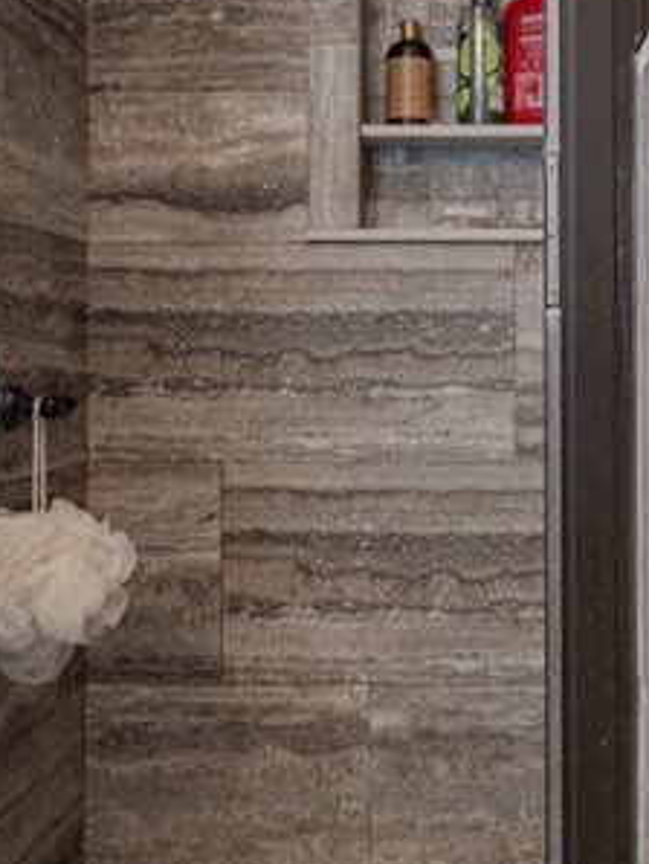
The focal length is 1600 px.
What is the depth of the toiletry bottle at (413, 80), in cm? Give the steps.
Edges: (411, 20), (410, 126)
Actual size: about 14.8 cm
Size in pixels = sqrt((411 - 410)^2 + (126 - 20)^2) = 106 px
Distance = focal length * actual size / size in pixels = 1600 * 14.8 / 106 = 223.4 cm
